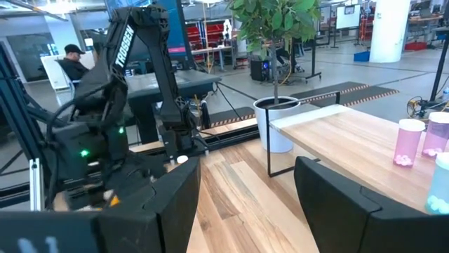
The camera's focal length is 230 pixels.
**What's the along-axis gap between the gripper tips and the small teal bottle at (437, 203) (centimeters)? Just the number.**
9.3

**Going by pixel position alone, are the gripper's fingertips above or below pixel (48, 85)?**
below

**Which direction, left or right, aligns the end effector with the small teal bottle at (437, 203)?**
right

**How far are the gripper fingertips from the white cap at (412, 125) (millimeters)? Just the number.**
321

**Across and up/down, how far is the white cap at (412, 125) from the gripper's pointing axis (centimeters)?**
right: 24.6 and down: 5.2

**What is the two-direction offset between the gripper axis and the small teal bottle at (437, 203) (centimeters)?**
right: 20.4 and down: 9.8

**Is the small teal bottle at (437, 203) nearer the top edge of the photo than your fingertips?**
no

